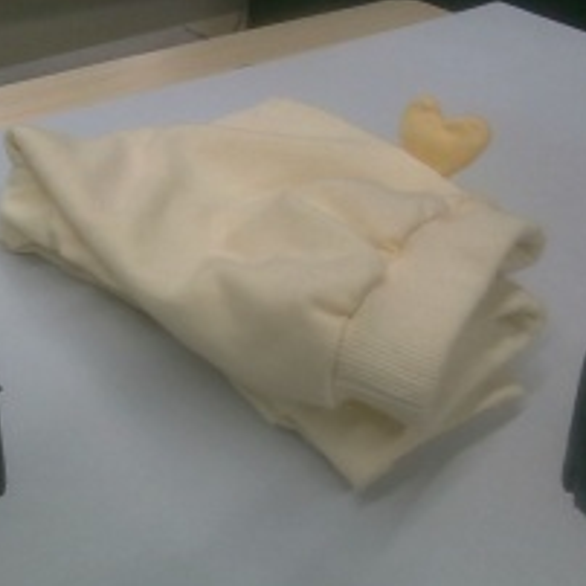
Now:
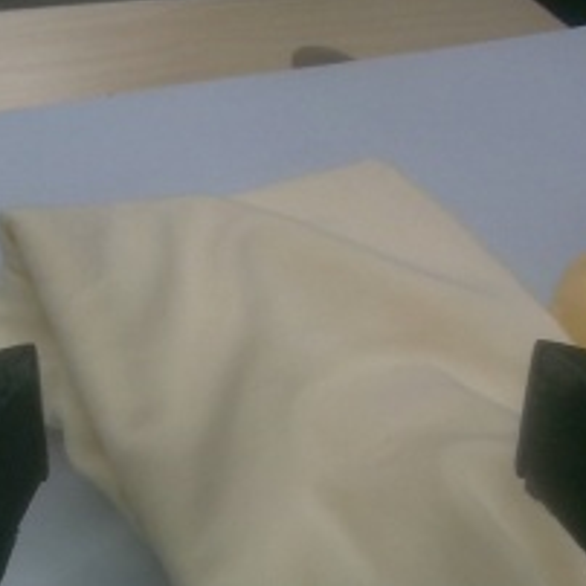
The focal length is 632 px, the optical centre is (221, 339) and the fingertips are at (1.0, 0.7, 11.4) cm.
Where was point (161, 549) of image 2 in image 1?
[117, 273]
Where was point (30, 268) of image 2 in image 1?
[30, 161]
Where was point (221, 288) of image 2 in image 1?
[157, 161]
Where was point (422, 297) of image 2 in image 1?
[298, 149]
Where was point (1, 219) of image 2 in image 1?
[7, 136]
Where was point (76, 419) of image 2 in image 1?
[64, 228]
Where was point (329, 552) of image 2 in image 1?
[224, 258]
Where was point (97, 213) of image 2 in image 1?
[74, 138]
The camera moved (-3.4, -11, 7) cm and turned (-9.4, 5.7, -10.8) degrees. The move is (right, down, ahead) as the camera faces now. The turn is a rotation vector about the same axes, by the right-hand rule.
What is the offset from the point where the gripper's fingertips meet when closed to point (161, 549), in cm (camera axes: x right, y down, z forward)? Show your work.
Same point in image 1: (117, 273)
Lens distortion: small
Corrected for the turn = (117, 273) rotated by (9.4, -5.7, 10.8) degrees = (72, 138)
Parallax in y = 138 - 549 = -411 px
Pixels from centre = 138 - 339 = -201 px
Depth = (focal length * move down - pixels from centre * move ahead) / parallax = (632 * (-11) - (-201) * 7) / (-411) = (-6952 - (-1407)) / (-411) = -5545 / (-411) = 13.5 cm
Right of the camera = (x - centre x) * depth / focal length = (161 - 221) * 13.5 / 632 = -1.3 cm
Down from the camera = (y - centre y) * depth / focal length = (549 - 339) * 13.5 / 632 = 4.5 cm
From the fingertips = (right, down, depth) - fingertips = (-1.3, 4.5, 13.5) - (1.0, 0.7, 11.4) = (-2.3, 3.8, 2.1) cm
If I closed now, would that point be between the fingertips? no
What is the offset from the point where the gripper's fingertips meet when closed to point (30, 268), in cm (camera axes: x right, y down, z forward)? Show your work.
Same point in image 1: (30, 161)
Lens distortion: small
Corrected for the turn = (30, 161) rotated by (9.4, -5.7, 10.8) degrees = (-5, -9)
Parallax in y = -9 - 268 = -277 px
Pixels from centre = -9 - 339 = -348 px
Depth = (focal length * move down - pixels from centre * move ahead) / parallax = (632 * (-11) - (-348) * 7) / (-277) = (-6952 - (-2436)) / (-277) = -4516 / (-277) = 16.3 cm
Right of the camera = (x - centre x) * depth / focal length = (30 - 221) * 16.3 / 632 = -4.9 cm
Down from the camera = (y - centre y) * depth / focal length = (268 - 339) * 16.3 / 632 = -1.8 cm
From the fingertips = (right, down, depth) - fingertips = (-4.9, -1.8, 16.3) - (1.0, 0.7, 11.4) = (-5.9, -2.5, 4.9) cm
If I closed now, would that point be between the fingertips? no
